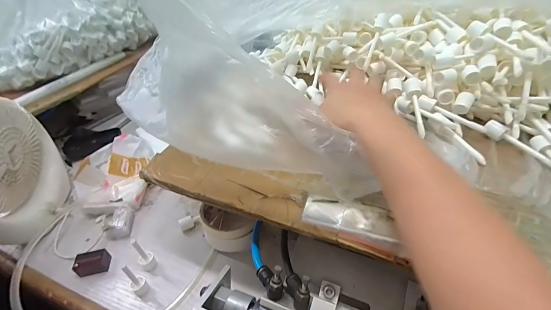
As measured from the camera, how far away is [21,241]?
1.292 feet

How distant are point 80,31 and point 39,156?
11.32 inches

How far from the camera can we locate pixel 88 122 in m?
0.70

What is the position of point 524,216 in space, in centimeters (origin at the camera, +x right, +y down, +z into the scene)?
(22.3, 5.5, 24.4)

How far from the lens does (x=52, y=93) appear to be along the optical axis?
541mm

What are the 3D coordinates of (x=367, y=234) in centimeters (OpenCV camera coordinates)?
(7.7, 6.6, 22.7)

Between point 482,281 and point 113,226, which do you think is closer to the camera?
point 482,281

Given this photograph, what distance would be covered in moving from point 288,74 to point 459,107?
0.798ft

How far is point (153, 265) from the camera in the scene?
15.41 inches

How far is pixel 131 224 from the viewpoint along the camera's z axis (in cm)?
44.6

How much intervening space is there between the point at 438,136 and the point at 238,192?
24.5 centimetres

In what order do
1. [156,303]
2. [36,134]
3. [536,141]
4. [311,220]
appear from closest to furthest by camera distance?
[311,220], [536,141], [156,303], [36,134]

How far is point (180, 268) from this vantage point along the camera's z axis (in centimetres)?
38.7

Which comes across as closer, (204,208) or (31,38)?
(204,208)

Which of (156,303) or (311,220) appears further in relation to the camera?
(156,303)

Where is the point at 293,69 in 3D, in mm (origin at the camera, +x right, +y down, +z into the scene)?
(29, -141, 450)

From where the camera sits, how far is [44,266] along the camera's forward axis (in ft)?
1.28

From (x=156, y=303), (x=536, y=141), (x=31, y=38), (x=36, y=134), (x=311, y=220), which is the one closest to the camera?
(x=311, y=220)

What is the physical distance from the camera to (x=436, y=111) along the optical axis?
34.4 centimetres

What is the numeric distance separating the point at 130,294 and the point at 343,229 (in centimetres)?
30.6

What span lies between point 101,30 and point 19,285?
1.694 ft

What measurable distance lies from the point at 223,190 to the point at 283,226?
8.0 centimetres

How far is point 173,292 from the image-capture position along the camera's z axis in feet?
1.18
